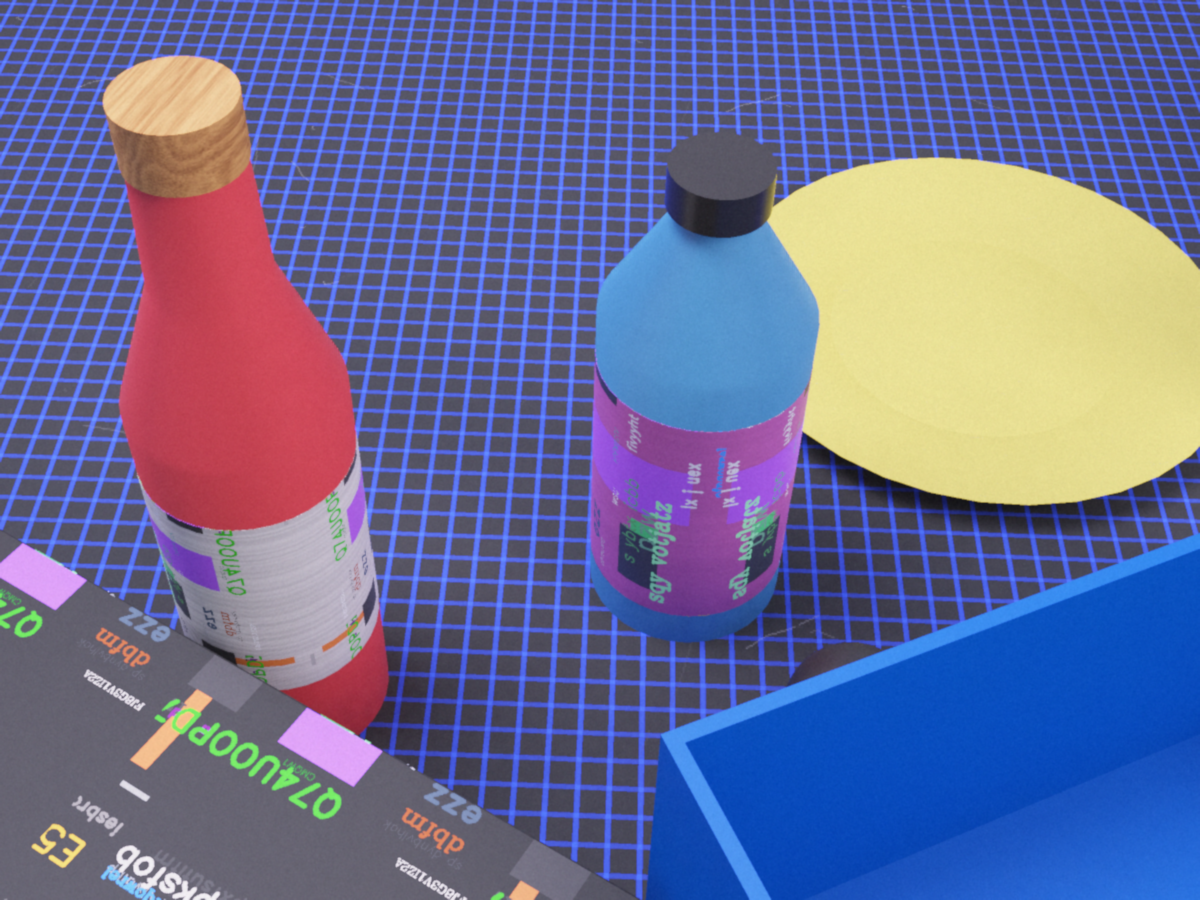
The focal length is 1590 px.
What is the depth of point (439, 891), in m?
0.41
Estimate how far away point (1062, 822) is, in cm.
49.1
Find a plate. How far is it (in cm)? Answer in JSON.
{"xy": [994, 331], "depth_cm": 63.8}
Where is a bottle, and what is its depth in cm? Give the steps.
Position in the image: (240, 407)
Opposite edges: (121, 415), (348, 383)
Apparent size = √((348 - 121)² + (415 - 383)²) = 229 px
Actual size ≈ 5.8 cm
Distance from the camera = focal length · actual size / apparent size = 1590 · 5.8 / 229 = 40.3 cm
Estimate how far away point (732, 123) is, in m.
0.73
